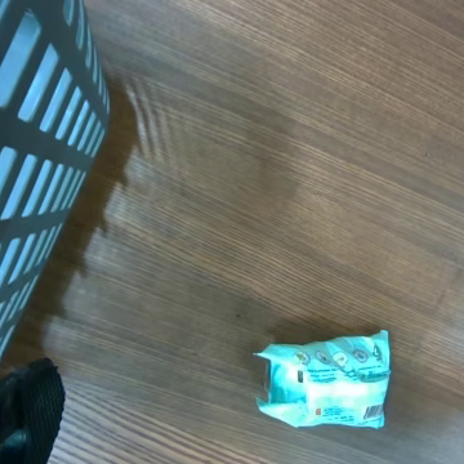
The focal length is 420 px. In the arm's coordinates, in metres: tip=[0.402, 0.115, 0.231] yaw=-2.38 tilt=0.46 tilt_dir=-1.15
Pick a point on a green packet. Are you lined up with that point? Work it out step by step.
Green packet: pixel (326, 384)
Spot straight below the gripper: (221, 267)
Gap right in the image ≈ 0.077 m
Gap up in the image ≈ -0.084 m
Image right, in the arm's axes = (cos(yaw), sin(yaw)) = (cos(-2.38), sin(-2.38)) = (-0.724, -0.690)
Image up, in the arm's axes = (-sin(yaw), cos(yaw)) = (0.690, -0.724)
Move = gap right × image right + gap up × image up = 0.077 × (-0.724, -0.690) + (-0.084) × (0.690, -0.724) = (-0.114, 0.008) m
New position = tip + move = (0.402, 0.115) + (-0.114, 0.008) = (0.288, 0.123) m
Length of the move = √((-0.114)² + 0.008²) = 0.114 m
Lined up (within 0.02 m)? 0.114 ≥ 0.02, so no
